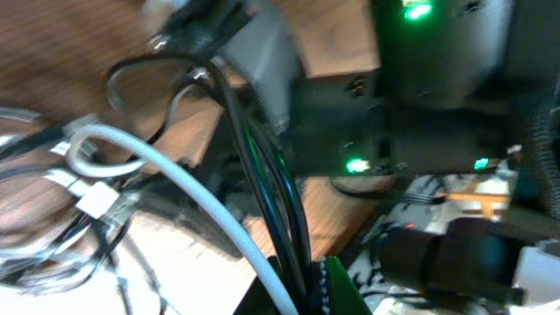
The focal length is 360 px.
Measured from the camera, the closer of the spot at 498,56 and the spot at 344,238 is the spot at 498,56.
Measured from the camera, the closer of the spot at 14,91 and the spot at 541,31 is the spot at 541,31.
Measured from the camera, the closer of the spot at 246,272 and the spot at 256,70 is the spot at 256,70.
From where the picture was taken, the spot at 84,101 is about 24 centimetres away.
